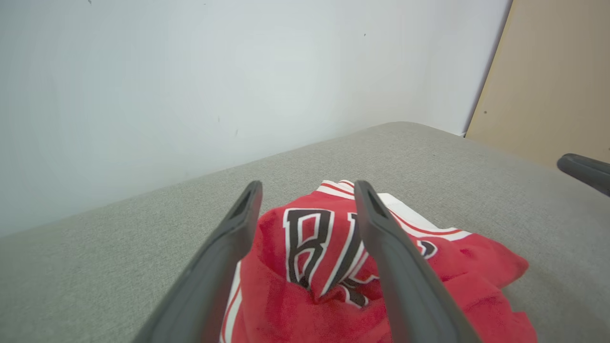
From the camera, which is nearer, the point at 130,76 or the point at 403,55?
the point at 130,76

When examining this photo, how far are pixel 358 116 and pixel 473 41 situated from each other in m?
0.681

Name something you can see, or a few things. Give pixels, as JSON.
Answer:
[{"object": "garment", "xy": [310, 238]}, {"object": "tan panel", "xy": [548, 71]}]

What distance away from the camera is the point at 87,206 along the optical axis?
385mm

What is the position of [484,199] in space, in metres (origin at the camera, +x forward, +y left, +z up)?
(0.311, -0.247, -0.050)

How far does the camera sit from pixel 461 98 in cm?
107.0

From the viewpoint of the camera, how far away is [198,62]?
41.0 centimetres

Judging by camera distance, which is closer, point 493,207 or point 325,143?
point 493,207

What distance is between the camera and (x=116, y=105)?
36.4 centimetres

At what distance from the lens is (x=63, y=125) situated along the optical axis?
33.3 cm

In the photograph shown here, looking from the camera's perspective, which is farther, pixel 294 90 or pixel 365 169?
pixel 294 90

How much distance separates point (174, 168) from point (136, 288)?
0.313 m

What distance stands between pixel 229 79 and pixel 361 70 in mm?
372

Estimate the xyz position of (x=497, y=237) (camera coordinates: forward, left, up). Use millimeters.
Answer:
(250, -215, -82)

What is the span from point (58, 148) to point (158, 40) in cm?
22.5

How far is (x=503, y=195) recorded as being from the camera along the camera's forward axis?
325 millimetres

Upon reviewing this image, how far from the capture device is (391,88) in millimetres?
746

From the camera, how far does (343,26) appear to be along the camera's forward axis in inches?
22.03
